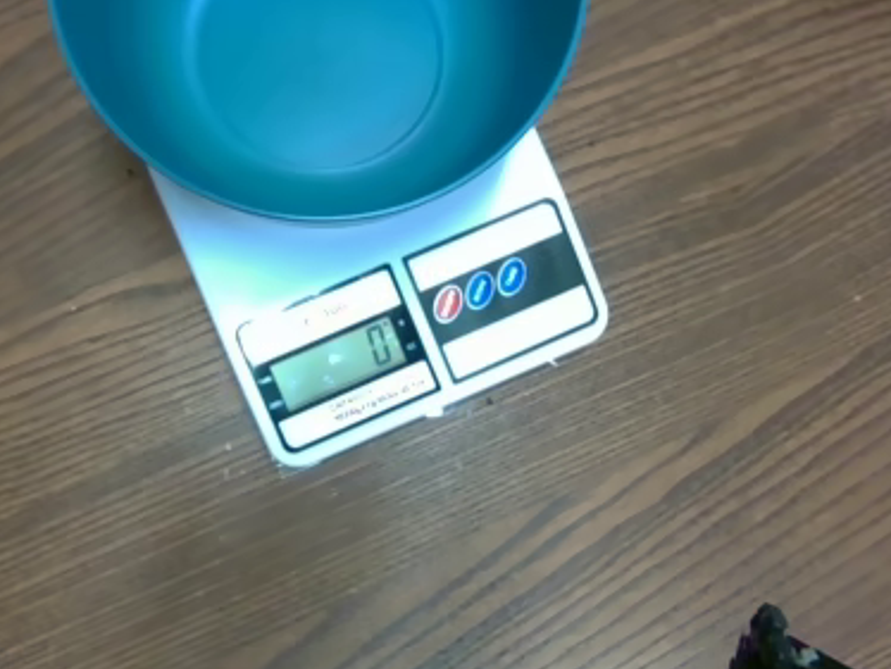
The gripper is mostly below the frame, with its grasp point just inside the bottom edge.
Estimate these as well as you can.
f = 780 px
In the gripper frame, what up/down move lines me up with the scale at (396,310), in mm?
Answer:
36 down
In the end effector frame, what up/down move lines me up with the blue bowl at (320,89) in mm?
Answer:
45 up
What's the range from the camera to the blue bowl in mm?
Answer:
311
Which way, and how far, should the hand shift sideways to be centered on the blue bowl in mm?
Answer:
22 to the left
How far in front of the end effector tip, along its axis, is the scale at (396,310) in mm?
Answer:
225
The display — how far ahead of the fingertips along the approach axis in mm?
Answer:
212
